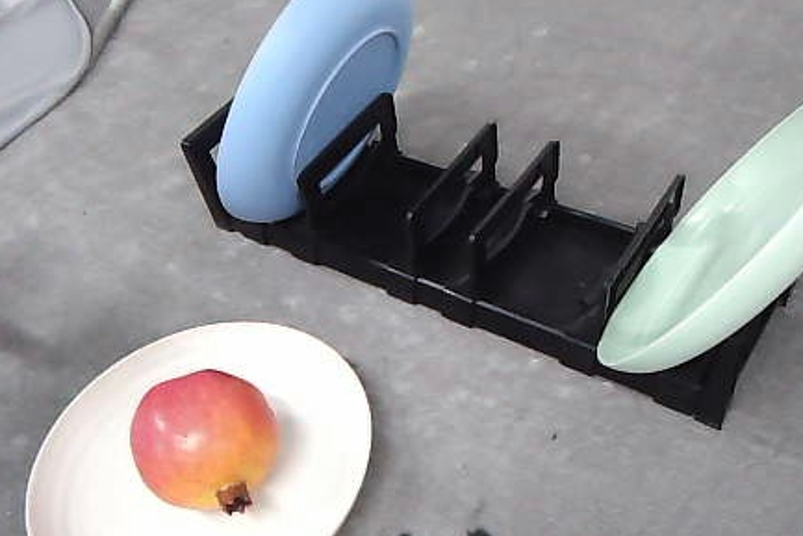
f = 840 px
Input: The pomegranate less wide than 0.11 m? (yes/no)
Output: Yes
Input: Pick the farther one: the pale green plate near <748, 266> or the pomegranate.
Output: The pomegranate
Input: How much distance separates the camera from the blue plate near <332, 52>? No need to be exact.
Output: 0.50 m
